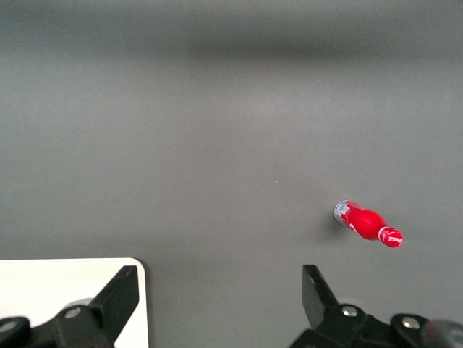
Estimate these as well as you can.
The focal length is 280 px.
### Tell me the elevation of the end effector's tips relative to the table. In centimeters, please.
43.8 cm

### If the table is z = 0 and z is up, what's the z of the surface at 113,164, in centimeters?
0.0 cm

